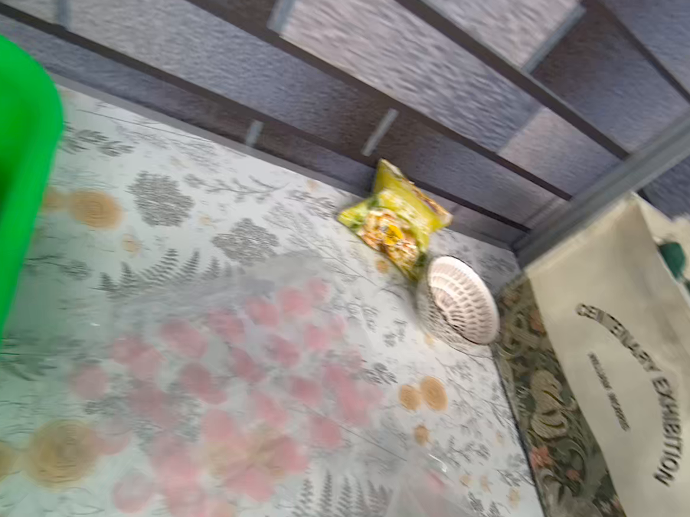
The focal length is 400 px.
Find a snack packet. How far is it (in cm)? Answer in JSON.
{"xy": [398, 219], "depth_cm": 49.4}
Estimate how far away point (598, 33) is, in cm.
46.1
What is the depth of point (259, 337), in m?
0.374
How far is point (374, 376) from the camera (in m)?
0.426
